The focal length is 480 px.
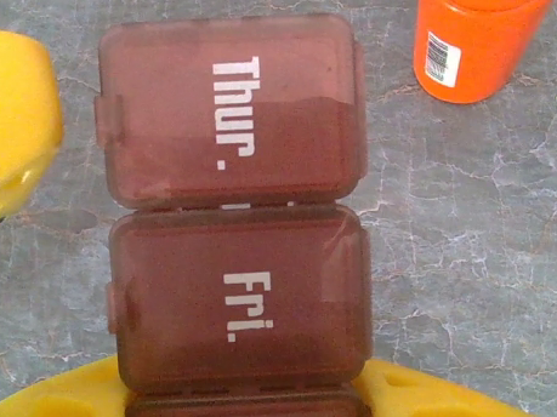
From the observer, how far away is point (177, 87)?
0.227 feet

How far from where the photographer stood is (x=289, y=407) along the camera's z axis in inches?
2.85

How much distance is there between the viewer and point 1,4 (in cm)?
35.0

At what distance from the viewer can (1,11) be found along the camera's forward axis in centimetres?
34.9

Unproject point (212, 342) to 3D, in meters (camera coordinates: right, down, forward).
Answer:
(-0.010, 0.020, 0.072)

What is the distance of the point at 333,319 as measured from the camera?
2.87 inches

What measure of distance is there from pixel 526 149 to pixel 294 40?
0.216 m

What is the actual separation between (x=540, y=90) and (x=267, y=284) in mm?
237

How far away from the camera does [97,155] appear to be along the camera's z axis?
30.5 centimetres

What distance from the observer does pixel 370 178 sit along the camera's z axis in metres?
0.262

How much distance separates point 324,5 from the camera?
11.32 inches

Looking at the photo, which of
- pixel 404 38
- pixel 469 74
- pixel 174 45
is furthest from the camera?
pixel 404 38

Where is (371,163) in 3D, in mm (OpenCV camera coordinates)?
(51, -25, 263)

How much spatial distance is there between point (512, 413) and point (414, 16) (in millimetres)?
251

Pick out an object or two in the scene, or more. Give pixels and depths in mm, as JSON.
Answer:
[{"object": "table", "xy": [544, 280], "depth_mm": 234}, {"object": "box", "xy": [234, 267], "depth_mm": 71}, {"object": "bottle", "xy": [484, 0], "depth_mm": 167}, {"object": "lids", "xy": [231, 144], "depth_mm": 70}]

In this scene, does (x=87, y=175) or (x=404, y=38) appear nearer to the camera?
(x=404, y=38)

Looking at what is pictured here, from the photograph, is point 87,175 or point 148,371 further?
point 87,175

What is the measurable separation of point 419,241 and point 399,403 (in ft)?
0.611
